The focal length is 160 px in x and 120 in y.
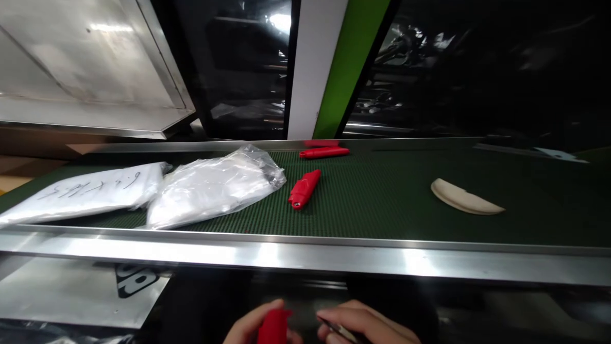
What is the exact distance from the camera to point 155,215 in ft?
0.878

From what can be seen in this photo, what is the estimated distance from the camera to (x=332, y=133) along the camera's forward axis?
0.551 meters

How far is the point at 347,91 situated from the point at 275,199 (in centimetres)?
40.5

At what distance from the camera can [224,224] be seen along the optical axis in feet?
0.917

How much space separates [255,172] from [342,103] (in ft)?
1.147

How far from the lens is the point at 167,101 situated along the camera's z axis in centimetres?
38.8

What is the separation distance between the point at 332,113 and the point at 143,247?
56.9 cm

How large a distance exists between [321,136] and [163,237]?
1.697ft

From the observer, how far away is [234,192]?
1.056ft

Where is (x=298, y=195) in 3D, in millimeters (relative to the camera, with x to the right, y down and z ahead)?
(-15, 59, 307)

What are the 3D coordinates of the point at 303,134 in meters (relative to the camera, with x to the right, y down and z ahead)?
(-0.006, -0.157, 0.513)

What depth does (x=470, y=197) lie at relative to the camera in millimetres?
317

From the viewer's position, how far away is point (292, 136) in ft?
1.698

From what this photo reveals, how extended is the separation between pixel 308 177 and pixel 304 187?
3.3cm

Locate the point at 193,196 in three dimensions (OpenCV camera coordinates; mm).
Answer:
(-213, 63, 296)

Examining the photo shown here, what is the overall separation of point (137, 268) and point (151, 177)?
0.341 meters

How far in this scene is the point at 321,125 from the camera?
52.3 cm

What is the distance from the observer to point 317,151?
0.420 metres
